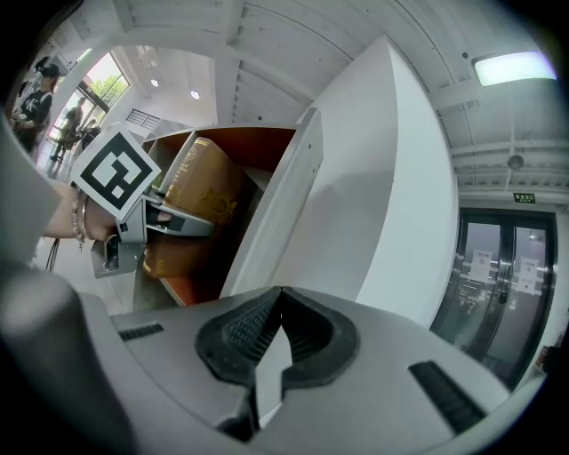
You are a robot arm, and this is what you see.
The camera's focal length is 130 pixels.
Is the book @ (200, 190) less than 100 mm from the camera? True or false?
False
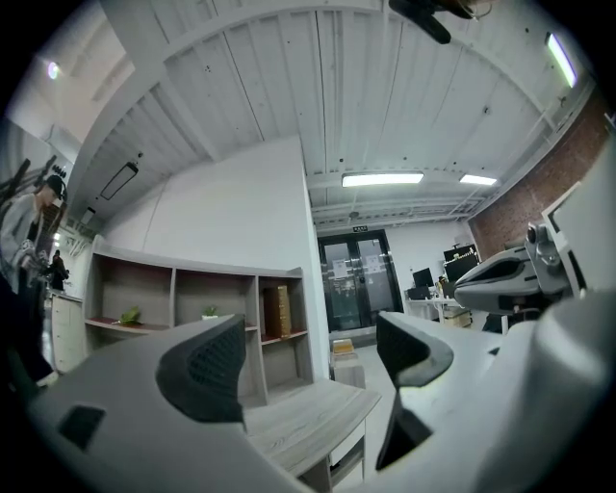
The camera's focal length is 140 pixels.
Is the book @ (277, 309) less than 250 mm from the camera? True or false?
False
